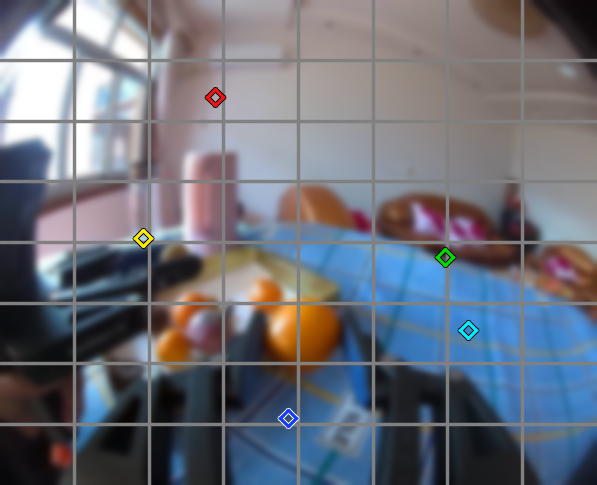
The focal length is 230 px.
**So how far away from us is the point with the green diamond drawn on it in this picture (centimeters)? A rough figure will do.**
The point with the green diamond drawn on it lies at roughly 194 centimeters from the camera.

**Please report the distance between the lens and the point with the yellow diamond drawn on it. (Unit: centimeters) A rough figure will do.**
Along the camera's viewing axis, the point with the yellow diamond drawn on it is 37 centimeters out.

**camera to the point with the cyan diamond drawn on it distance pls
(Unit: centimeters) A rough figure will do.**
Seen from the camera, the point with the cyan diamond drawn on it lies at a depth of 27 centimeters.

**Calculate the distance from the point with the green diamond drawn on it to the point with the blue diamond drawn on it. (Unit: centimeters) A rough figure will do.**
From the point with the green diamond drawn on it to the point with the blue diamond drawn on it it is 228 centimeters.

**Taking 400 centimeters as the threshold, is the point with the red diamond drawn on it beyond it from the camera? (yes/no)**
No.

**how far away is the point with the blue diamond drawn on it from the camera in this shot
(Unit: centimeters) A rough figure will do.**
The z-distance from the camera to the point with the blue diamond drawn on it is 16 centimeters.

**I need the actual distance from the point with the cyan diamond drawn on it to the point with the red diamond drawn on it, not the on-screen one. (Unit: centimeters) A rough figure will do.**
The distance of the point with the cyan diamond drawn on it from the point with the red diamond drawn on it is about 279 centimeters.

